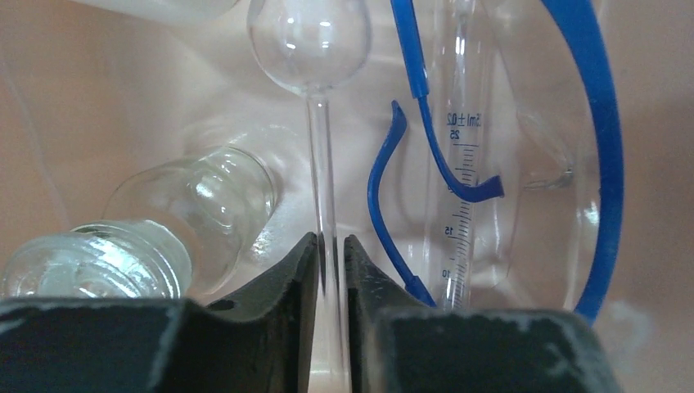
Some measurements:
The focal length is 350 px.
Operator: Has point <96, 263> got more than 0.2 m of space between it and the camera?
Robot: no
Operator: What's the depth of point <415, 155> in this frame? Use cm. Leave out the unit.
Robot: 15.1
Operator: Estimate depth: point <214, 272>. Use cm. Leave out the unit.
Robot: 10.7
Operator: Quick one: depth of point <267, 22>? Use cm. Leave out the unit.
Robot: 13.4
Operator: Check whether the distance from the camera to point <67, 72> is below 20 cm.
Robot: yes
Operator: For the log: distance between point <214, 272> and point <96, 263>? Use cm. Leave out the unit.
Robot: 3.5
